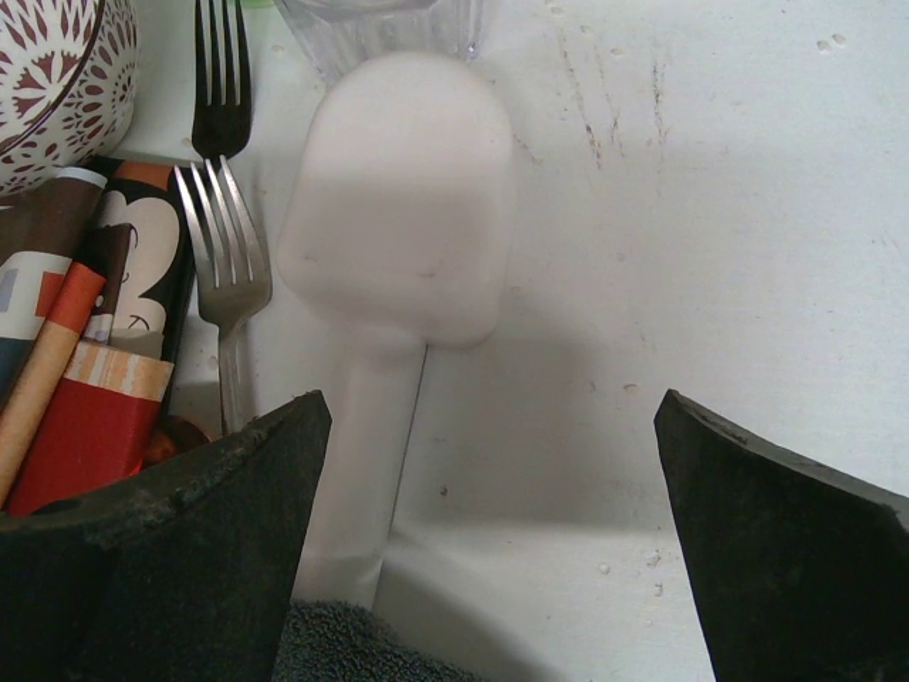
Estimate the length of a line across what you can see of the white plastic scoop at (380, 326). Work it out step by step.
Real size ≈ 16.4 cm
Edges: (335, 599), (426, 54)
Size in the image = √((426 - 335)² + (599 - 54)²) = 553 px
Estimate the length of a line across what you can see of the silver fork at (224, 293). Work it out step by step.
Real size ≈ 2.5 cm
Edges: (199, 298), (271, 286)
Size in the image = √((271 - 199)² + (298 - 286)²) = 73 px
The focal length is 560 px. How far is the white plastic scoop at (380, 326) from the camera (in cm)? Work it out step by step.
Distance = focal length · real size / size in the image = 560 · 16.4 / 553 = 16.6 cm
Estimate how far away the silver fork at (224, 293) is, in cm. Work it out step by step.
Distance = focal length · real size / size in the image = 560 · 2.5 / 73 = 19.2 cm
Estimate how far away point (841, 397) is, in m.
0.17
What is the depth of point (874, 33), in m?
0.20
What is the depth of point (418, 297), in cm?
15.5
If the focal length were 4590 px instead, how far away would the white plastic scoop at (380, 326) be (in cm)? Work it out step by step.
Distance = focal length · real size / size in the image = 4590 · 16.4 / 553 = 136.1 cm
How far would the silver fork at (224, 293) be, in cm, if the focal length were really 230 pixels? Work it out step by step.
Distance = focal length · real size / size in the image = 230 · 2.5 / 73 = 7.9 cm
